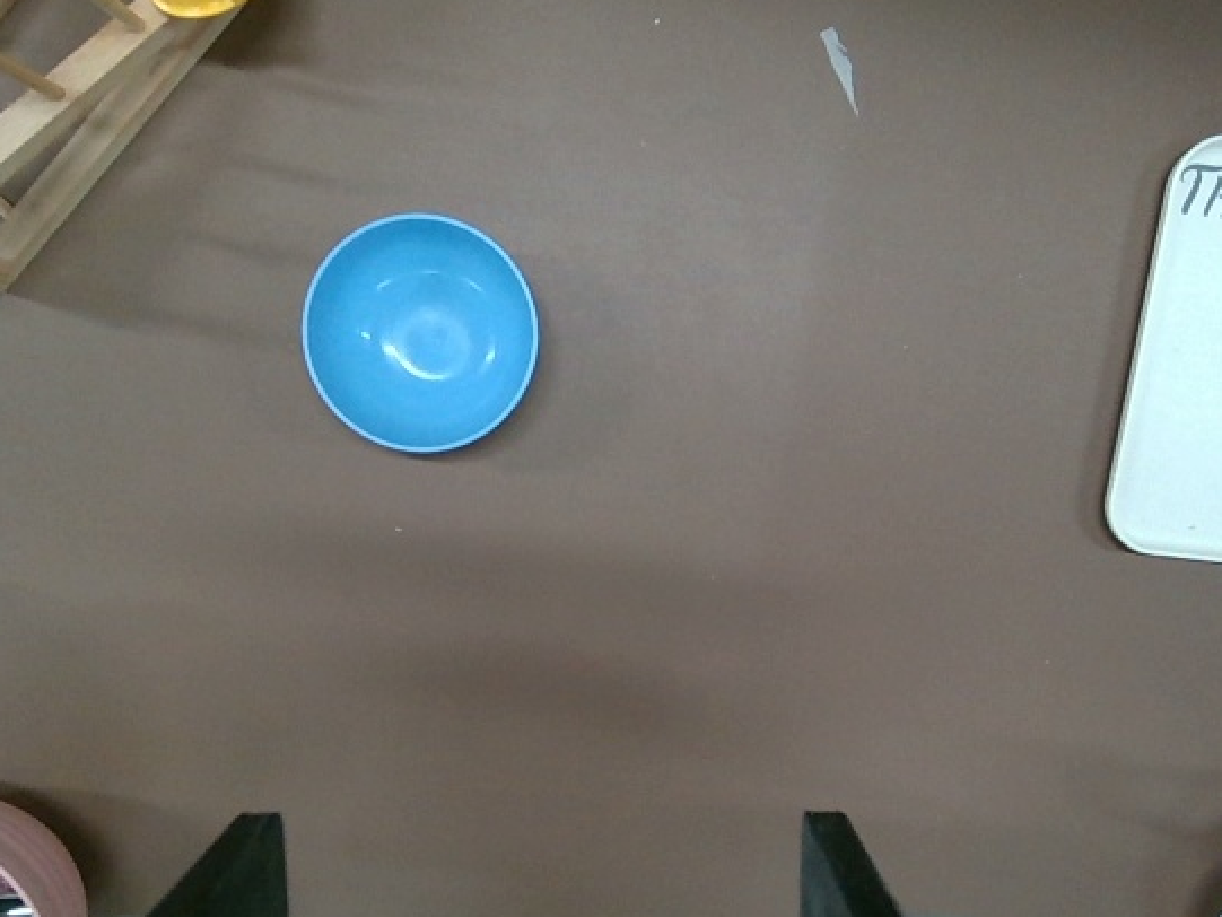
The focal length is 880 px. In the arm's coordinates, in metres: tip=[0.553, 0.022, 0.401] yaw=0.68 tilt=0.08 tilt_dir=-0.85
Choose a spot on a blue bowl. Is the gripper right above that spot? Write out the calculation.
Blue bowl: pixel (419, 333)
Going straight down, the gripper lands at: (583, 491)
Error right in the picture ≈ -0.098 m
Error up in the picture ≈ 0.102 m
Picture right, in the arm's axes = (cos(yaw), sin(yaw)) = (cos(0.68), sin(0.68)) = (0.778, 0.629)
Picture up, in the arm's axes = (-sin(yaw), cos(yaw)) = (-0.629, 0.778)
Move = error right × picture right + error up × picture up = -0.098 × (0.778, 0.629) + 0.102 × (-0.629, 0.778) = (-0.140, 0.018) m
Target = tip + move = (0.553, 0.022) + (-0.140, 0.018) = (0.413, 0.040) m
Length of the move = √((-0.140)² + 0.018²) = 0.141 m
Lined up (within 0.02 m)? 0.141 ≥ 0.02, so no
